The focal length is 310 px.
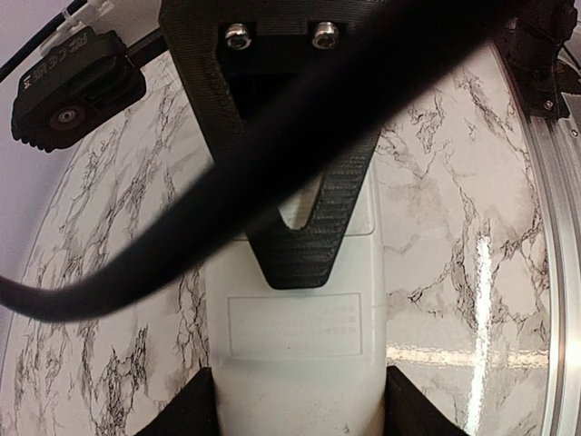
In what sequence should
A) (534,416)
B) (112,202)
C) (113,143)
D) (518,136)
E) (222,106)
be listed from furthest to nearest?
(113,143) > (112,202) > (518,136) > (534,416) > (222,106)

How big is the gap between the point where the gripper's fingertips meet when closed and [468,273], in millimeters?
201

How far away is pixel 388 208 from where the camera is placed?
27.5cm

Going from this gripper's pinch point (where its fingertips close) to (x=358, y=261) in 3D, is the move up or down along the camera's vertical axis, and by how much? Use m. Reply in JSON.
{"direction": "up", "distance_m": 0.043}

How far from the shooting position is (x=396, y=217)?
0.269 m

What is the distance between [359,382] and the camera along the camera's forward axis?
0.079 metres

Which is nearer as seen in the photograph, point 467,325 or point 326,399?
point 326,399

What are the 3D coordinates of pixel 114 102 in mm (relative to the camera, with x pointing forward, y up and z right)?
(102, 49, -73)

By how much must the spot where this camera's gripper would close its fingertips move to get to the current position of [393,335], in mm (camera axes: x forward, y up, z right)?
(134, -36, 77)

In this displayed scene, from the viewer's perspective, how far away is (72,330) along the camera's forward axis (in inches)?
11.98

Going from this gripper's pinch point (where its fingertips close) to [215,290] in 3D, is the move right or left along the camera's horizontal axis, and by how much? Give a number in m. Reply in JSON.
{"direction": "left", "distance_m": 0.024}

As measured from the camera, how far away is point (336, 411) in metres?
0.077

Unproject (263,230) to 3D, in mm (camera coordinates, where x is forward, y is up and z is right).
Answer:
(74, -1, -8)

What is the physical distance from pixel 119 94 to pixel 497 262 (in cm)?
28.9

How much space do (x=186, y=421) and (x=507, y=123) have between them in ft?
1.257

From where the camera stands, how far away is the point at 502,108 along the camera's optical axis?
0.952 ft

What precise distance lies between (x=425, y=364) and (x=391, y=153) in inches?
8.03

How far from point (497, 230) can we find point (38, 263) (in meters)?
0.618

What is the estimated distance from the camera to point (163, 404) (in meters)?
0.243

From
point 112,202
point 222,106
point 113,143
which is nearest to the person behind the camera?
point 222,106

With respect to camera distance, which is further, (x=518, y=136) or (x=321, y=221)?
(x=518, y=136)

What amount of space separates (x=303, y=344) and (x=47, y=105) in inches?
4.69

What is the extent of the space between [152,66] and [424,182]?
0.560m

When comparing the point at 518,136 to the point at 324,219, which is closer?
the point at 324,219

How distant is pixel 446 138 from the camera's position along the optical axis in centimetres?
29.1

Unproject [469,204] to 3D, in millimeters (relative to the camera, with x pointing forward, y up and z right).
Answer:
(255, 18, 162)

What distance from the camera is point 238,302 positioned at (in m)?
0.084
